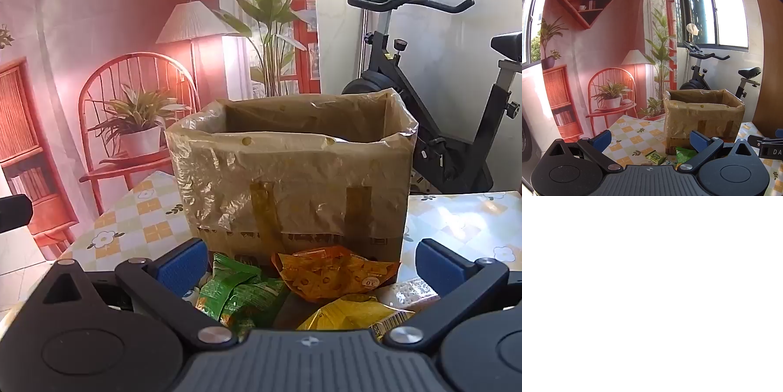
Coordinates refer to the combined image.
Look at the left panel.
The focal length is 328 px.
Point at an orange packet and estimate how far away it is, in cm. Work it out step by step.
Position in the image: (335, 273)
Endpoints: (282, 279), (399, 264)
Size in pixels = √((399 - 282)² + (279 - 264)²) = 118 px
Real size ≈ 12.4 cm
Depth = focal length · real size / size in pixels = 328 · 12.4 / 118 = 34.5 cm
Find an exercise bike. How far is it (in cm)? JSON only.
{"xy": [464, 158], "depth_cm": 110.8}
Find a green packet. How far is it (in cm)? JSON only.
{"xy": [238, 292], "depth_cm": 34.4}
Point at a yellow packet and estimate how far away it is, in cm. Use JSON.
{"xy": [352, 314], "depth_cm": 29.1}
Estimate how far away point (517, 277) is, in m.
0.076
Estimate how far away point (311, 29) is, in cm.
117.2
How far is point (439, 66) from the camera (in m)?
1.386
